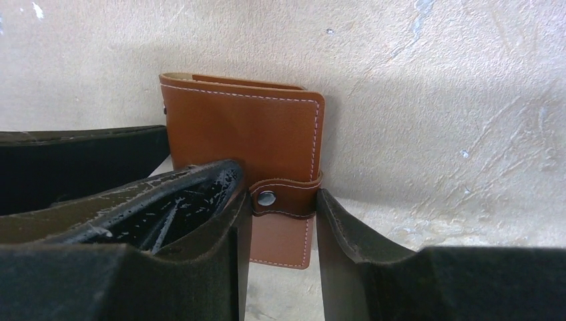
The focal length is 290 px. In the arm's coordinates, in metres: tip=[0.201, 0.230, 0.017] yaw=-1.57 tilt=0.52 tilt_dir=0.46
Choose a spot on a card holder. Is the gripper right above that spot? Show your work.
Card holder: pixel (244, 120)
Spot straight below the gripper: (285, 194)
Offset right in the picture ≈ -0.017 m
Offset up in the picture ≈ 0.040 m
Picture right, in the arm's axes = (cos(yaw), sin(yaw)) = (cos(-1.57), sin(-1.57)) = (0.001, -1.000)
Picture up, in the arm's axes = (-sin(yaw), cos(yaw)) = (1.000, 0.001)
Move = offset right × picture right + offset up × picture up = -0.017 × (0.001, -1.000) + 0.040 × (1.000, 0.001) = (0.040, 0.017) m
Target = tip + move = (0.201, 0.230) + (0.040, 0.017) = (0.241, 0.247) m
Length of the move = √(0.040² + 0.017²) = 0.043 m
Lined up (within 0.02 m)? 0.043 ≥ 0.02, so no
